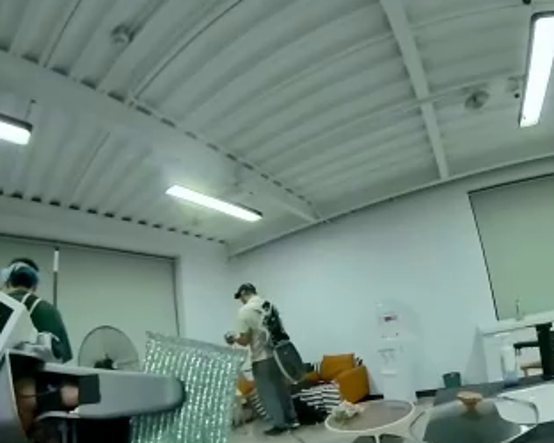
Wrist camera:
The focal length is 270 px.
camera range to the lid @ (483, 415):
0.36 m
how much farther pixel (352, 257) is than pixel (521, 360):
2.05 m
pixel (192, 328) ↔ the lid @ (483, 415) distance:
4.29 m
